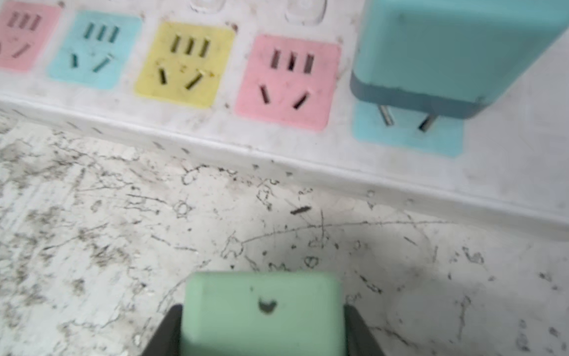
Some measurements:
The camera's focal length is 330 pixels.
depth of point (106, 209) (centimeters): 15
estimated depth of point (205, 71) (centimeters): 13
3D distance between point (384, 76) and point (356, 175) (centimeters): 3
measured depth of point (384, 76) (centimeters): 9
